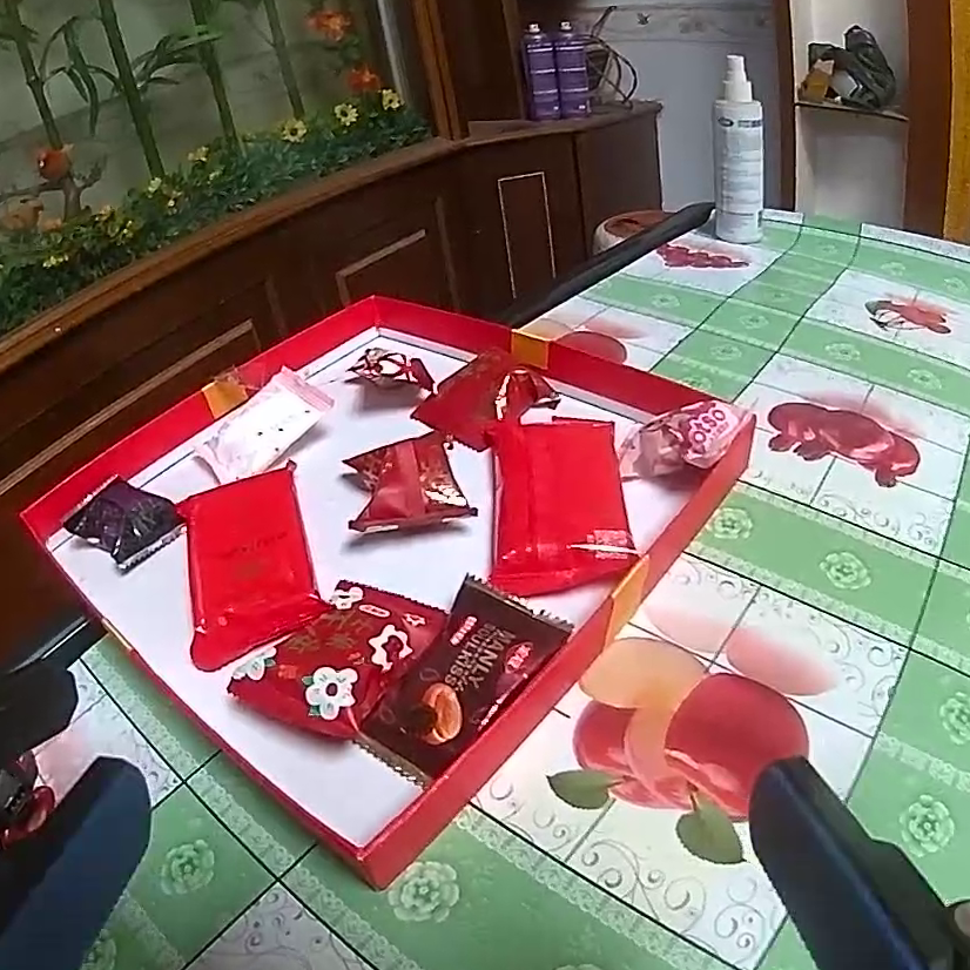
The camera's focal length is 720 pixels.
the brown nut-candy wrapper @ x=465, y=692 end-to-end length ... 0.070 metres
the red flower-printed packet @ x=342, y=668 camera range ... 0.243 metres
